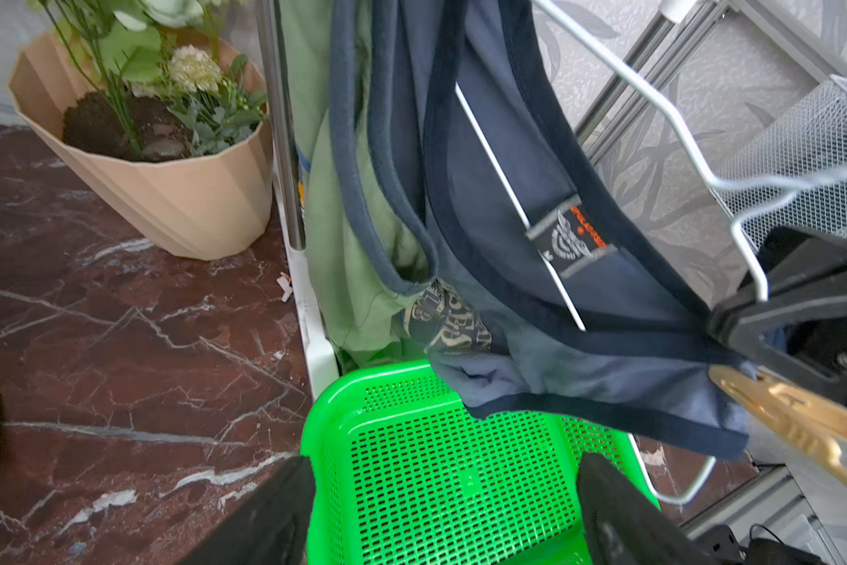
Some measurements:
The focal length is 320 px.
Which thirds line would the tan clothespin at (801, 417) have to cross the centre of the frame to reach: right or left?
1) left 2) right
1)
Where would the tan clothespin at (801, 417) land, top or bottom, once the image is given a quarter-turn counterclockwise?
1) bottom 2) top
2)
